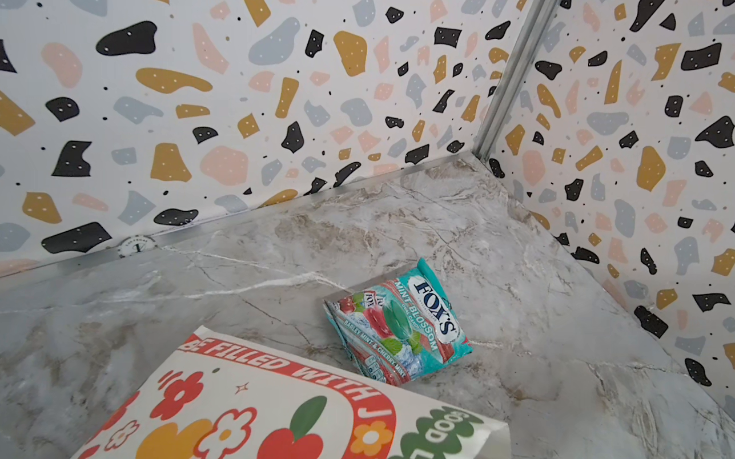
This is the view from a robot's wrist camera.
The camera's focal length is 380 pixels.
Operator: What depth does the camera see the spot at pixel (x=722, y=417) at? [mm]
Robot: approximately 464 millimeters
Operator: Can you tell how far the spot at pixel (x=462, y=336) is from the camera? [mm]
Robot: approximately 447 millimeters
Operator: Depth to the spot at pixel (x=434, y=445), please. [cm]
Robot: approximately 15.2 centimeters
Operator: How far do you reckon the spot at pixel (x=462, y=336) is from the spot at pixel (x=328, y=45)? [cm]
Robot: approximately 36.6 centimeters
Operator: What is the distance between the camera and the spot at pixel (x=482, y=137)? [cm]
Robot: approximately 78.7 centimeters
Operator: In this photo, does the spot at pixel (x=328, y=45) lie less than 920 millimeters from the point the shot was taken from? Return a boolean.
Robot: true
